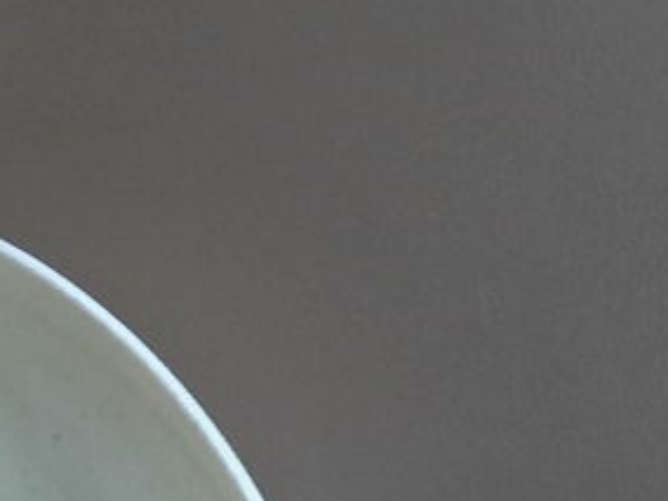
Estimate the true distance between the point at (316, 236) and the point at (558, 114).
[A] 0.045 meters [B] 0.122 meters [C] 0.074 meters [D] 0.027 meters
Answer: A
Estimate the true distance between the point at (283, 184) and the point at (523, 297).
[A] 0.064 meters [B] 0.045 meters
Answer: B
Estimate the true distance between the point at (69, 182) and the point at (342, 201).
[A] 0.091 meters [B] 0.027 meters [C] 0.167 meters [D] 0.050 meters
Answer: D
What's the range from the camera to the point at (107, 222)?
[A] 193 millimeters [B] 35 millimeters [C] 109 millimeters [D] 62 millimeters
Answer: A
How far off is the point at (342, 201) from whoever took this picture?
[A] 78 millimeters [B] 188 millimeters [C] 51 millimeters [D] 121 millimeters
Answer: B
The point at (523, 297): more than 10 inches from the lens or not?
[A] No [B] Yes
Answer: A
